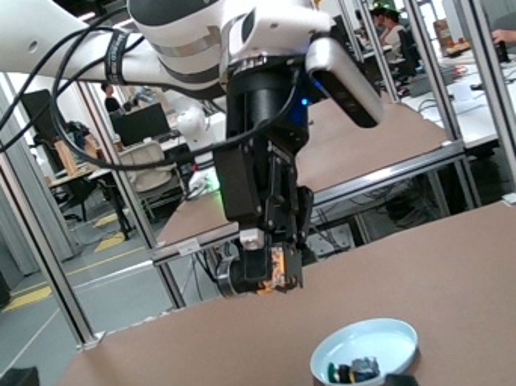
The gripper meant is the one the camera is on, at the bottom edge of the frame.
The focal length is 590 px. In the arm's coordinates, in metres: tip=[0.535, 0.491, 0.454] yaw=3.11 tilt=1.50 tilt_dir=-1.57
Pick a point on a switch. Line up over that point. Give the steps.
Switch: pixel (269, 267)
Spot straight below the gripper: below the image
Error right in the image ≈ -0.007 m
Error up in the image ≈ 0.320 m
Image right, in the arm's axes = (cos(yaw), sin(yaw)) = (cos(3.11), sin(3.11)) = (-1.000, 0.032)
Image up, in the arm's axes = (-sin(yaw), cos(yaw)) = (-0.032, -1.000)
Move = error right · image right + error up · image up = -0.007 · (-1.000, 0.032) + 0.320 · (-0.032, -1.000) = (-0.003, -0.320) m
New position = tip + move = (0.535, 0.491) + (-0.003, -0.320) = (0.532, 0.171) m
Length of the move = √((-0.003)² + (-0.320)²) = 0.320 m
Already lined up (within 0.02 m)? 0.320 ≥ 0.02, so no
